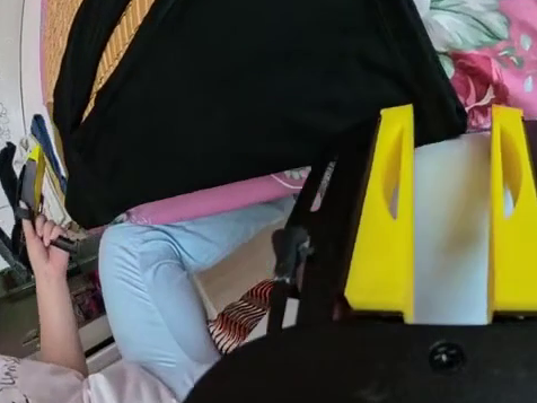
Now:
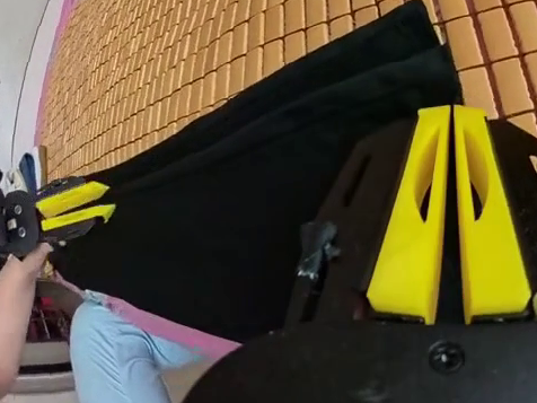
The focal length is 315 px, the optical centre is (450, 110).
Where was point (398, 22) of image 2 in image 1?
moved
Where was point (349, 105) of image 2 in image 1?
out of view
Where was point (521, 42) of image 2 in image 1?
out of view
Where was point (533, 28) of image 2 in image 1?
out of view
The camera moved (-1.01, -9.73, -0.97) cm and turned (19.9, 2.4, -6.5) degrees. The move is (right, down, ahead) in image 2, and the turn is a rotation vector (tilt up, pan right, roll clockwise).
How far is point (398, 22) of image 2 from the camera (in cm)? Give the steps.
Match in image 1: it moved, so can't triangulate
Estimated depth: about 20.3 cm
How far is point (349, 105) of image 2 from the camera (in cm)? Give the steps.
Match in image 1: out of view, so can't triangulate
Estimated depth: about 20.1 cm
